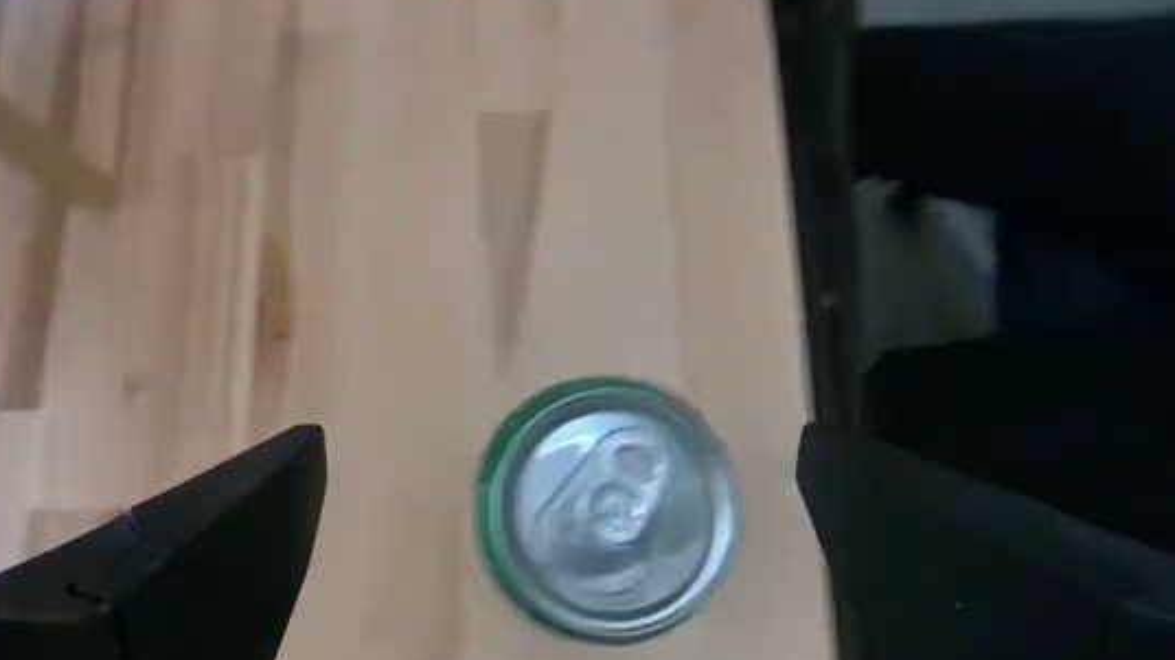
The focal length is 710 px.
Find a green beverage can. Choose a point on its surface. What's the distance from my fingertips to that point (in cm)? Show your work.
Where the fingertips would meet: pixel (570, 460), depth ≈ 11.0 cm
Green beverage can: pixel (610, 509), depth ≈ 16.2 cm
Ahead = object depth - fingertip depth = 16.2 - 11.0 = 5.2 cm
Right of the fingertips ≈ 1.4 cm
Down from the fingertips ≈ 2.1 cm
Straight-line distance = √(ahead² + right² + down²) = √(5.2² + 1.4² + 2.1²) = 5.8 cm
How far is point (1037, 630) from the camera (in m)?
0.07
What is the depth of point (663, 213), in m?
0.31
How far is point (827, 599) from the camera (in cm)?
27.6
